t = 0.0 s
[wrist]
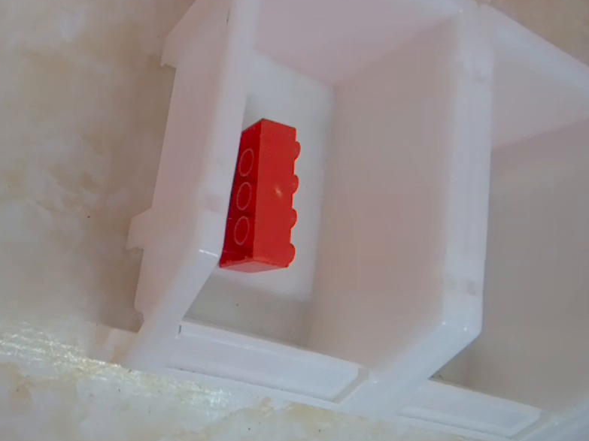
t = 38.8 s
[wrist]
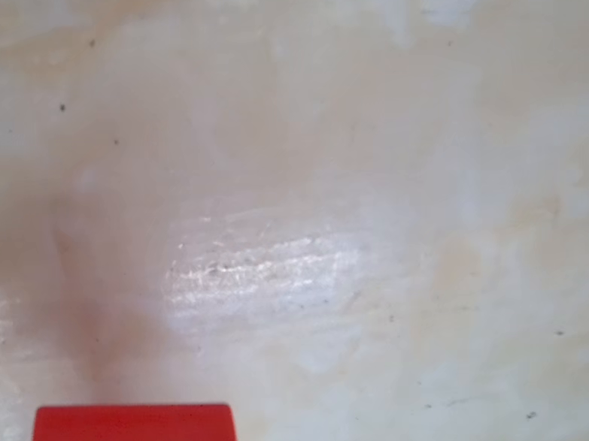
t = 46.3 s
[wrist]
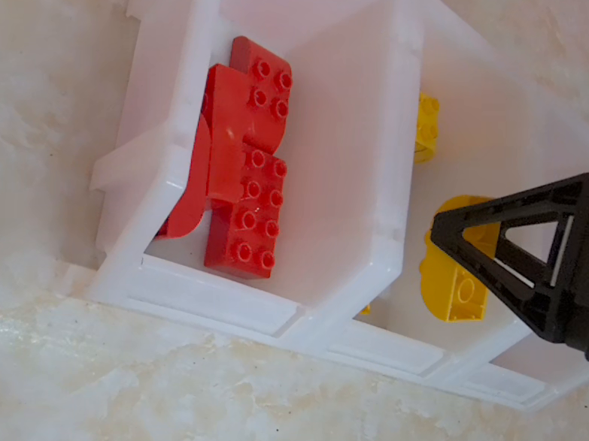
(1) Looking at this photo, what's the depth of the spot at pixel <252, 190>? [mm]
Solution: Depth: 278 mm.
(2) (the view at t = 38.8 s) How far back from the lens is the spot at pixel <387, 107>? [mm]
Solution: I'd estimate 123 mm.
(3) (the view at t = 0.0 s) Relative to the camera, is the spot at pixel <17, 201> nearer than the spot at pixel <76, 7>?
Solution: Yes
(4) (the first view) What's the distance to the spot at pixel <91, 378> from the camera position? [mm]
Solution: I'd estimate 208 mm.
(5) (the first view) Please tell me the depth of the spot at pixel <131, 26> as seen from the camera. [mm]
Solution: It's 249 mm away.
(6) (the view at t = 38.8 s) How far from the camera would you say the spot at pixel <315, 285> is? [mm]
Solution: It's about 132 mm away.
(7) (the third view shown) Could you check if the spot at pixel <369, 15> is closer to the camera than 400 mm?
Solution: Yes
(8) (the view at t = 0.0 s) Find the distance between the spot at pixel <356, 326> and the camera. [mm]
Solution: Close to 258 mm.
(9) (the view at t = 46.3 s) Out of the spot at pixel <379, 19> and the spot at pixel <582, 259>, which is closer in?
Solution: That would be the spot at pixel <582, 259>.
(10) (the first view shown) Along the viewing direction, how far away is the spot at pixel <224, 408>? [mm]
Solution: I'd estimate 246 mm.
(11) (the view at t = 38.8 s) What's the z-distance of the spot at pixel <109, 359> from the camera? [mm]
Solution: 117 mm or so.
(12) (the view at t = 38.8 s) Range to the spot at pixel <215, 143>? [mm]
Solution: About 110 mm.
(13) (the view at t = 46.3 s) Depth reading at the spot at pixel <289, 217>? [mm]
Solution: 292 mm or so.
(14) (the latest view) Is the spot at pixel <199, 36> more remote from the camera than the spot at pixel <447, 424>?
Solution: No
